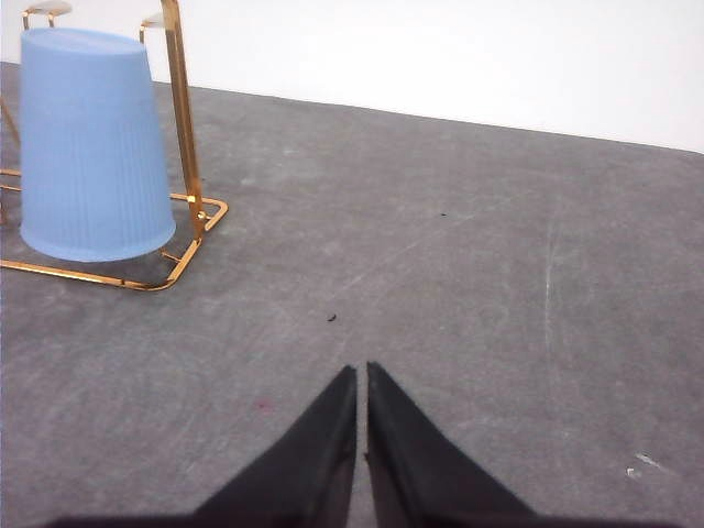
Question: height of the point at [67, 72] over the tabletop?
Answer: 138 millimetres.

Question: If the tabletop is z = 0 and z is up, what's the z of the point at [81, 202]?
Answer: 75 millimetres.

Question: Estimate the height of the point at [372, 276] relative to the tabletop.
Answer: 0 millimetres.

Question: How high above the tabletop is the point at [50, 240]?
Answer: 52 millimetres.

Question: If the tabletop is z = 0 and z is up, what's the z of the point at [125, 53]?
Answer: 145 millimetres.

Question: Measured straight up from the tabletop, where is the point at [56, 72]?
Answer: 138 millimetres.

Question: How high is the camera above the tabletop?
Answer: 207 millimetres.

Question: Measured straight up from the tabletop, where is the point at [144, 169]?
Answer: 87 millimetres.

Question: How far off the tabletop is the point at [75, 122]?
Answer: 116 millimetres.

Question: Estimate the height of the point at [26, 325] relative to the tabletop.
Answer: 0 millimetres.

